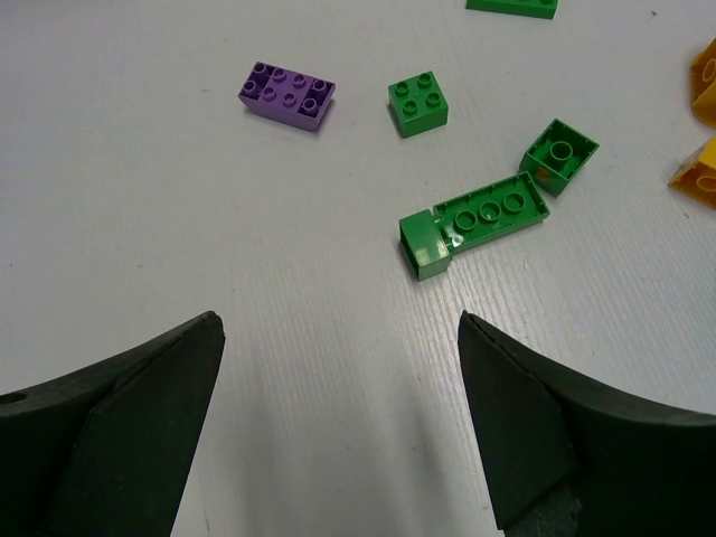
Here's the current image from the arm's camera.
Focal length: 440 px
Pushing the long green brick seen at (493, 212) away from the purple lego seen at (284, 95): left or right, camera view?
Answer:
Right
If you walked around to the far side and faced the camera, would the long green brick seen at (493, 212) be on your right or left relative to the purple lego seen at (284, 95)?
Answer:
Left
